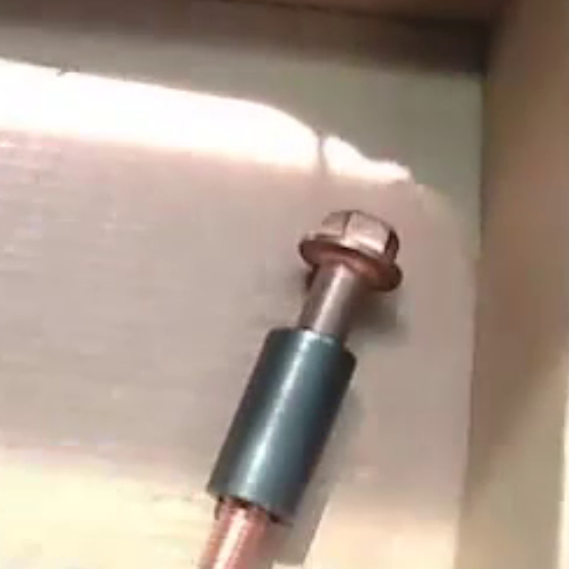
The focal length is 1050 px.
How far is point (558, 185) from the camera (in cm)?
17.2
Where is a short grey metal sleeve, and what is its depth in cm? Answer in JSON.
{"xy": [301, 374], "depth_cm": 19.1}
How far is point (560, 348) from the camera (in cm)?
16.3
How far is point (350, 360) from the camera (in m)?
0.194
